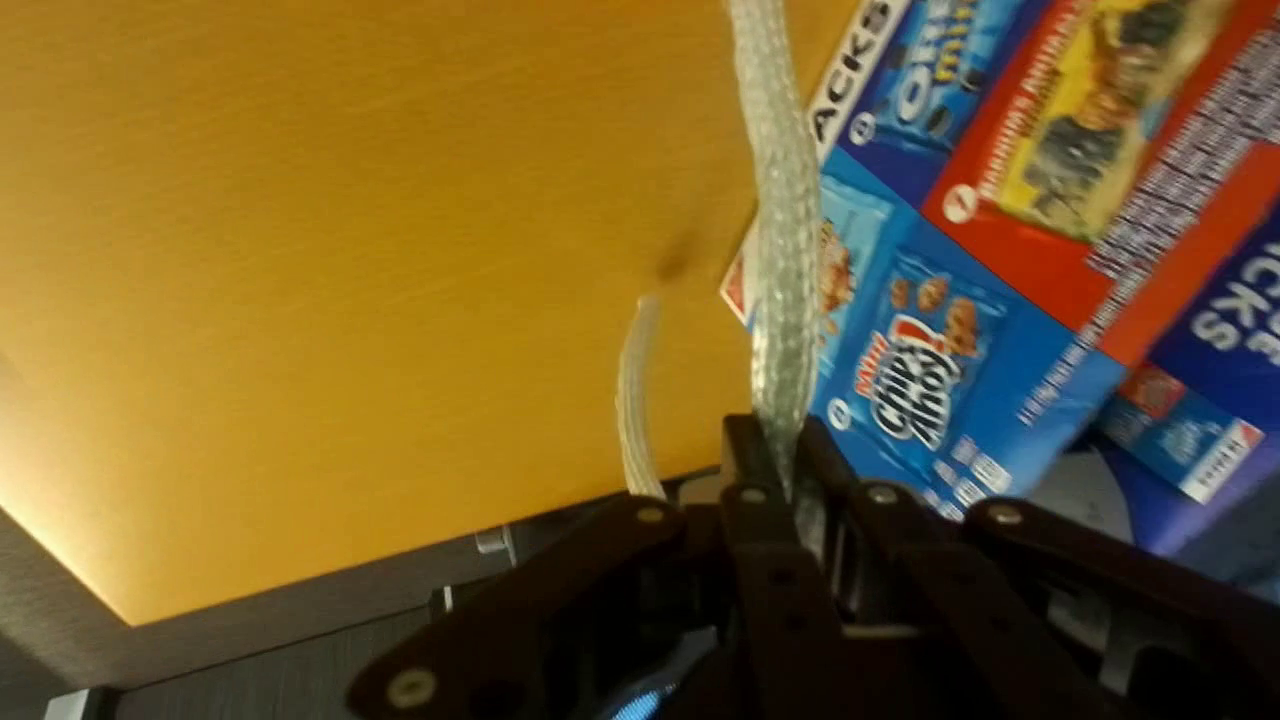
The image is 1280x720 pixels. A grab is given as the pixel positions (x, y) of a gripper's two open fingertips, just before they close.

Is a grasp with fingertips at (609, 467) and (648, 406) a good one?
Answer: Yes

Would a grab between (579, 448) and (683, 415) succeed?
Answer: Yes

